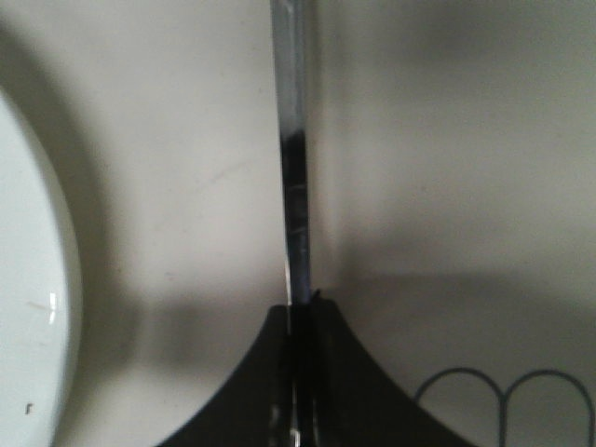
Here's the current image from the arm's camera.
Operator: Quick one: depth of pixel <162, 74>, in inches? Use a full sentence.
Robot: The depth of pixel <162, 74> is 5.1 inches.
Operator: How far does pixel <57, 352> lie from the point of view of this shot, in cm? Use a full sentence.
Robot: Relative to the camera, pixel <57, 352> sits at a depth of 12.3 centimetres.
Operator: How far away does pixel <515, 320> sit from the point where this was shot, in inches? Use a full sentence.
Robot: The distance from the camera to pixel <515, 320> is 4.8 inches.
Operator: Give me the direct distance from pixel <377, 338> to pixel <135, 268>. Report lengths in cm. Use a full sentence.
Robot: Pixel <135, 268> lies at a distance from pixel <377, 338> of about 7.1 centimetres.
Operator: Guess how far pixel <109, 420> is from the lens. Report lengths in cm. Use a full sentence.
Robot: The estimated depth of pixel <109, 420> from the camera is 13.5 centimetres.
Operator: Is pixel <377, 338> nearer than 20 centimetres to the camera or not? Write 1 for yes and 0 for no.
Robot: 1
